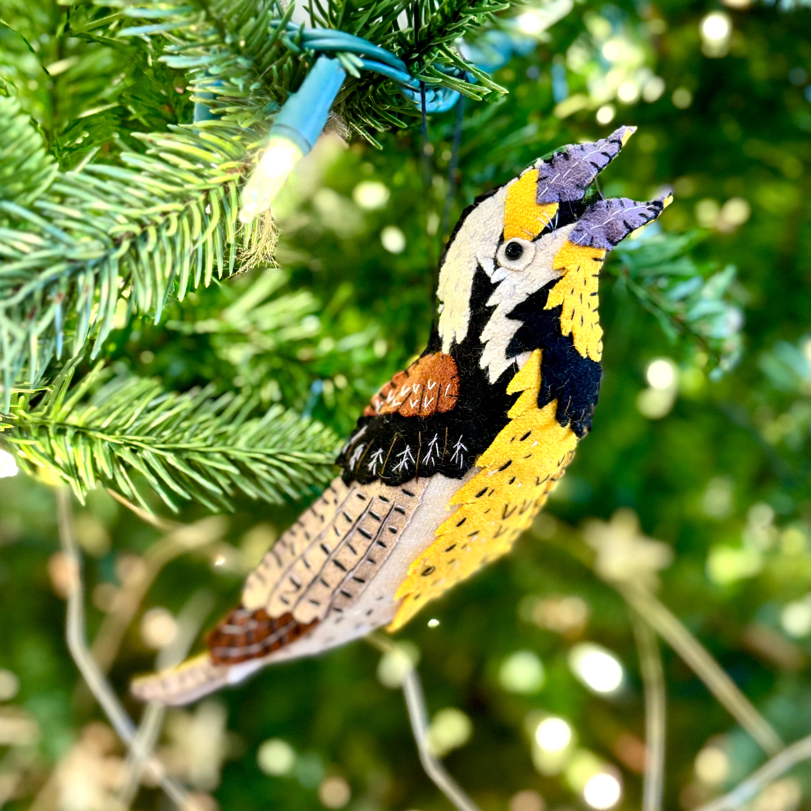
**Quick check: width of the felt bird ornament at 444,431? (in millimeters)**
41

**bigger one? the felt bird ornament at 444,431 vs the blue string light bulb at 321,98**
felt bird ornament

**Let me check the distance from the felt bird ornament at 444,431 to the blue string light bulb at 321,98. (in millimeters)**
69

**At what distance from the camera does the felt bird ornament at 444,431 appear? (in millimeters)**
173

